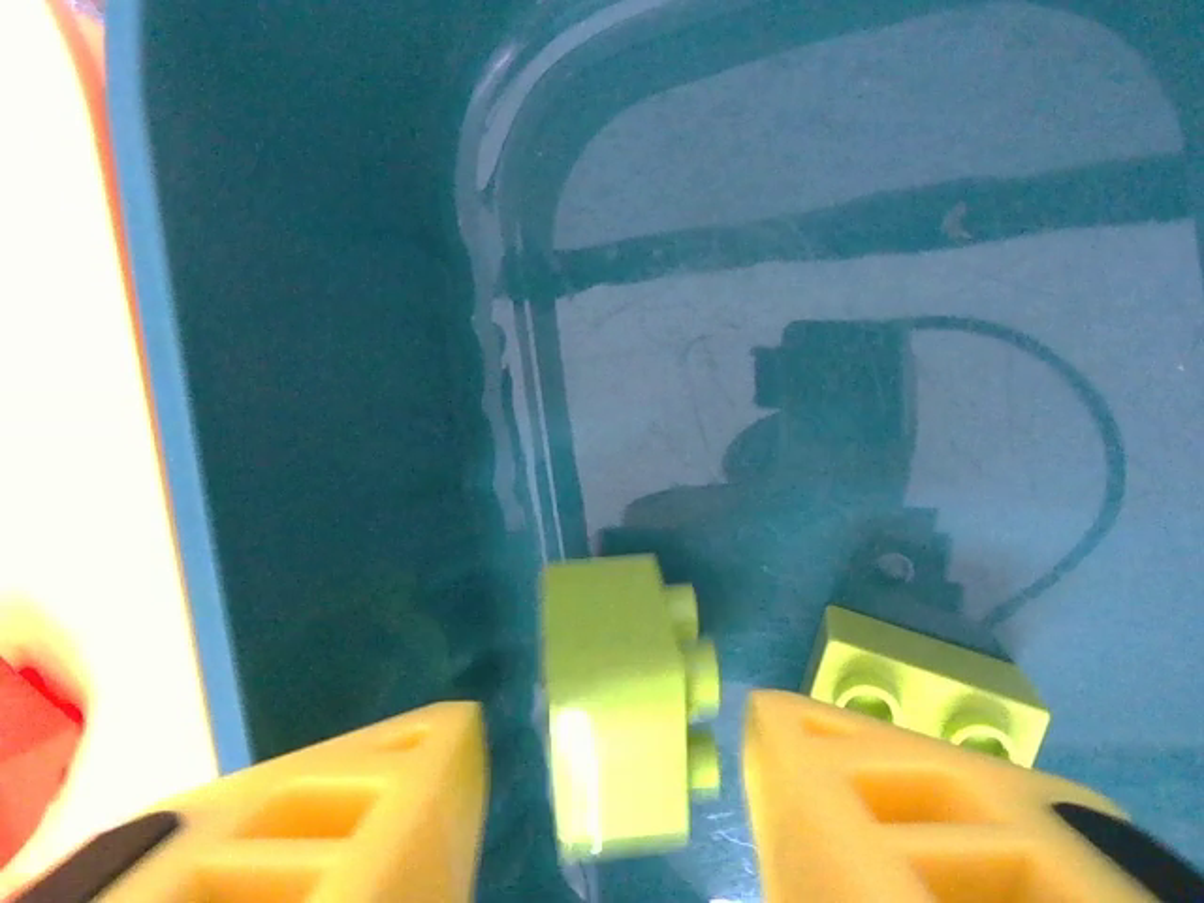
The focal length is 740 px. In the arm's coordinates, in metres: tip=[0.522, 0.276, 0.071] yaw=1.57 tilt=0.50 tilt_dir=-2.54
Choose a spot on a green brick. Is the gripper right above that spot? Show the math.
Green brick: pixel (617, 725)
Where the gripper would land: (632, 702)
Offset right in the image ≈ -0.002 m
Offset up in the image ≈ -0.003 m
Image right, in the arm's axes = (cos(yaw), sin(yaw)) = (cos(1.57), sin(1.57)) = (0.001, 1.000)
Image up, in the arm's axes = (-sin(yaw), cos(yaw)) = (-1.000, 0.001)
Move = offset right × image right + offset up × image up = -0.002 × (0.001, 1.000) + (-0.003) × (-1.000, 0.001) = (0.003, -0.002) m
Goal = tip + move = (0.522, 0.276) + (0.003, -0.002) = (0.525, 0.274) m
Length of the move = √(0.003² + (-0.002)²) = 0.004 m
Lined up (within 0.02 m)? 0.004 < 0.02, so yes
